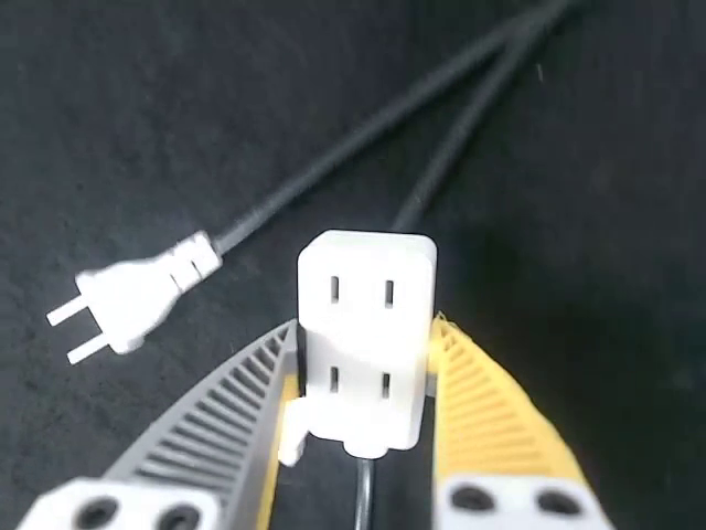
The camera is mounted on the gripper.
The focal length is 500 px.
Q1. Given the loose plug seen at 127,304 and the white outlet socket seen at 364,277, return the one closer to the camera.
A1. Looks like the white outlet socket.

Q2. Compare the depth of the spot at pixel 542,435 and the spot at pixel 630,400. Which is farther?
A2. The spot at pixel 630,400, I'd say.

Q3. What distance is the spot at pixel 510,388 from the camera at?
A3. 10.1 cm from the camera.

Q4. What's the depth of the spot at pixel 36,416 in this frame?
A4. It's about 16.6 cm away.

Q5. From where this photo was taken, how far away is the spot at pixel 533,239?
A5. Depth: 14.5 cm.

